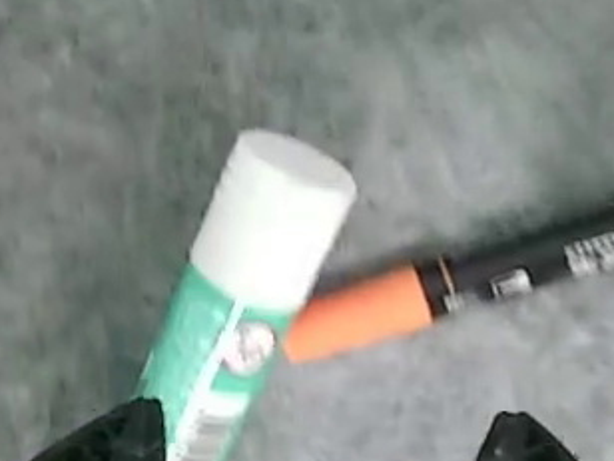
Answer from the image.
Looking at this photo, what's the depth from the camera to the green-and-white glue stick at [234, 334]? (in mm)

143

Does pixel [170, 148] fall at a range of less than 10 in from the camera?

yes

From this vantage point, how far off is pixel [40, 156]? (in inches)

5.8

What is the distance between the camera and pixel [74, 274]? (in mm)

156

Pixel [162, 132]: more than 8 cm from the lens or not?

yes

